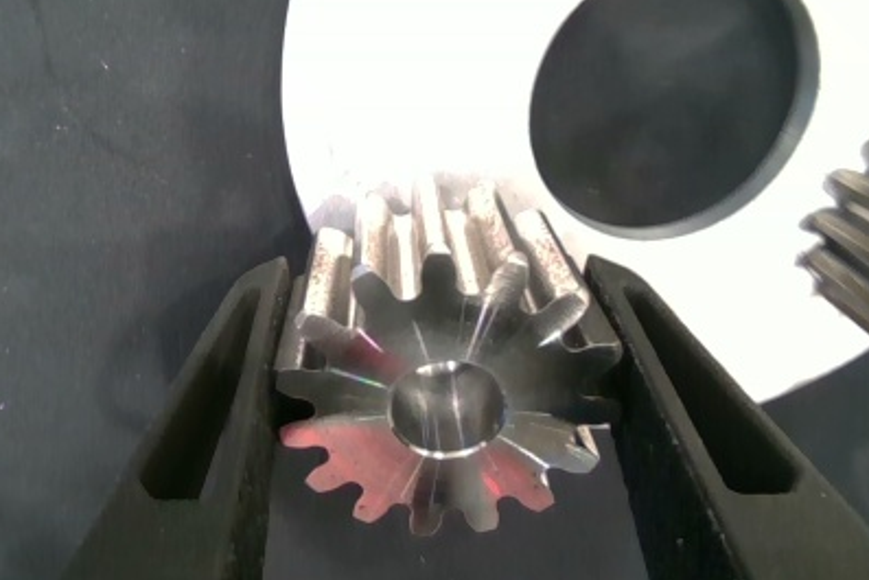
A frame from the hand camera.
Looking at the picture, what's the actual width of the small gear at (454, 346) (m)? About 0.045 m.
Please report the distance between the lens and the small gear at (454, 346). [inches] About 3.8 in.
